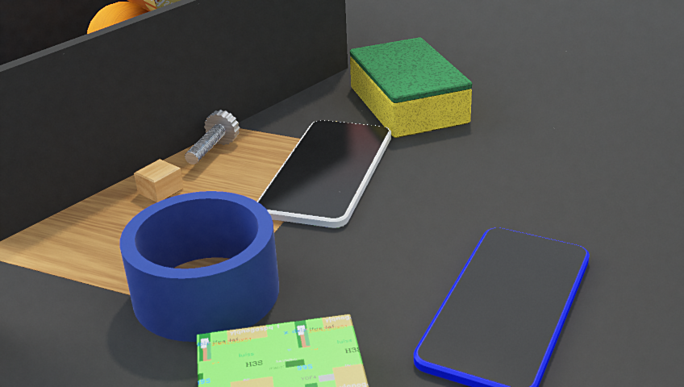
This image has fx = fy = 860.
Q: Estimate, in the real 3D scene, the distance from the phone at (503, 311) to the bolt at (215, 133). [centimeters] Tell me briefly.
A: About 29.9 cm, straight-line.
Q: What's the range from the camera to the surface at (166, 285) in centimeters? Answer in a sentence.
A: That's 49.8 cm.
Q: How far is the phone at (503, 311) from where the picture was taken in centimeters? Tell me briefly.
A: 51.8 cm from the camera.
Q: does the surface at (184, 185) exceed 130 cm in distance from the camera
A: no
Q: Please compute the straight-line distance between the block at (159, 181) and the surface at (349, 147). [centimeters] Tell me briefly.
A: About 15.4 cm apart.
